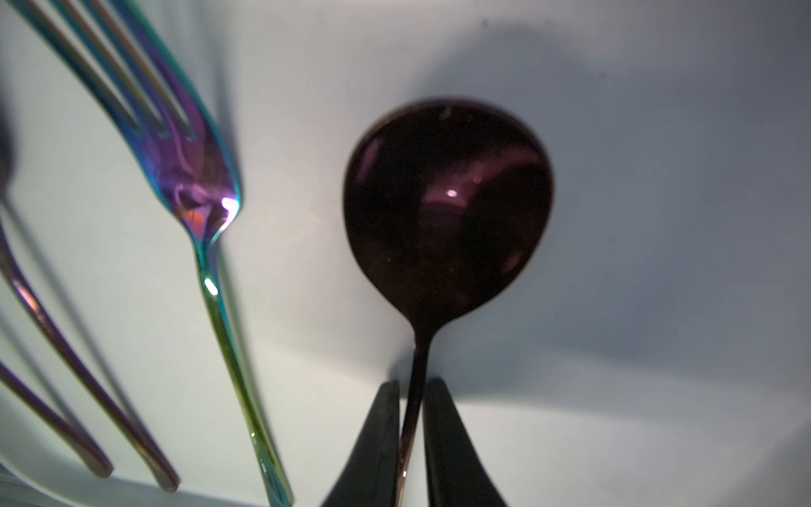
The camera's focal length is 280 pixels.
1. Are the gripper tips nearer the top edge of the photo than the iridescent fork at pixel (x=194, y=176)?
No
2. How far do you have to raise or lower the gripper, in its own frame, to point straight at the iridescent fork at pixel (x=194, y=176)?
7.1 centimetres up
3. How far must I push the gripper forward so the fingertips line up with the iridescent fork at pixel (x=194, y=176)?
~0.5 centimetres
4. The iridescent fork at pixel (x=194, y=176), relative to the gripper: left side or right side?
Left
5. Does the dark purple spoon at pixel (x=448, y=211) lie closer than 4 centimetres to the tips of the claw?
No
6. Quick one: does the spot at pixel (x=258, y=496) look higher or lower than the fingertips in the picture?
Lower
